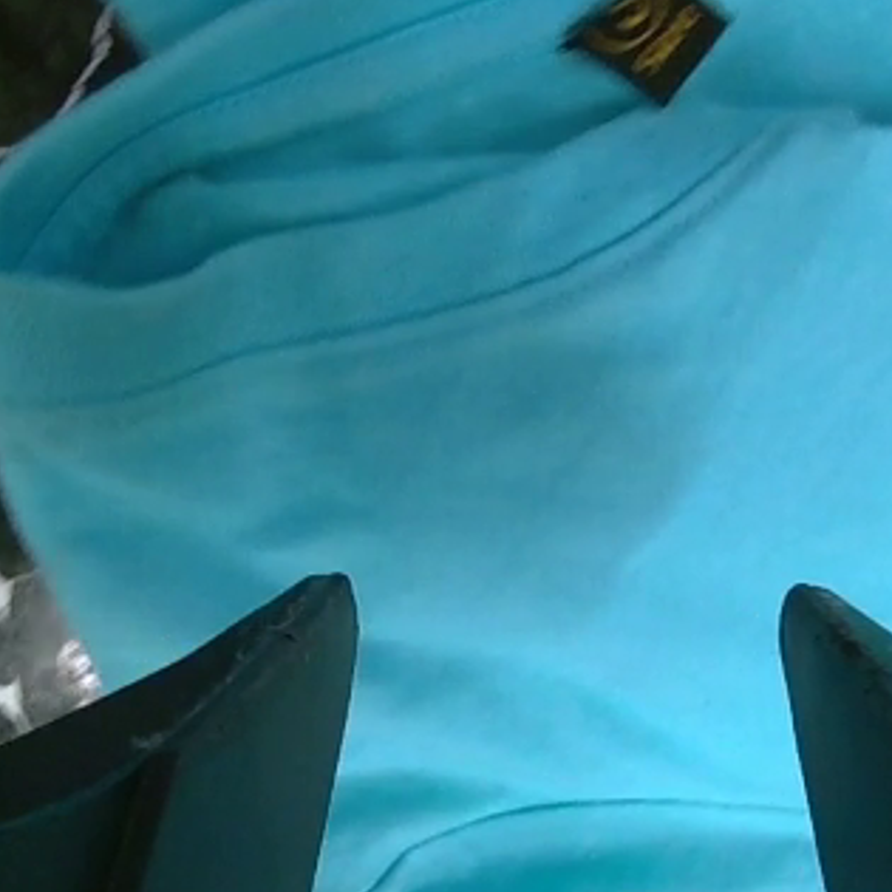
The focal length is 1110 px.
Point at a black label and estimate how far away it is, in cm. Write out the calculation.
Position in the image: (655, 32)
Opposite edges: (610, 4), (692, 69)
Span in pixels = sqrt((692 - 610)**2 + (69 - 4)**2) = 105 px
Real span ~ 1.5 cm
Depth = focal length * real span / span in pixels = 1110 * 1.5 / 105 = 15.9 cm
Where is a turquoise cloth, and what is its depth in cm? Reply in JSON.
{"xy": [372, 295], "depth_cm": 15.2}
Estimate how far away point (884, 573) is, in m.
0.204
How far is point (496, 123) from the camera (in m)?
0.158
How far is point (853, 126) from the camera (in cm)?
16.0
